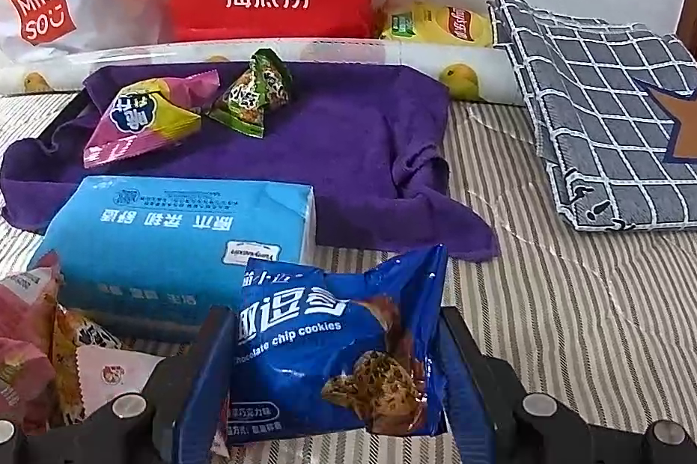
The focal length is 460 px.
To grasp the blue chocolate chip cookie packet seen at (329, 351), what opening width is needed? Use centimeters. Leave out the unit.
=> 4.8
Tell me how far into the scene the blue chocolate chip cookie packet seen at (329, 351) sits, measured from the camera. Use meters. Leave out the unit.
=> 0.101
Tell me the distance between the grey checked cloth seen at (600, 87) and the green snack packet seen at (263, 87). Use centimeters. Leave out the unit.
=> 33.1
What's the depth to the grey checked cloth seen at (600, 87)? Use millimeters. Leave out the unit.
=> 399
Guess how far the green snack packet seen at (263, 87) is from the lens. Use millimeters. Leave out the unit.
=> 392
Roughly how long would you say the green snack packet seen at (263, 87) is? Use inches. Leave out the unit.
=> 3.0
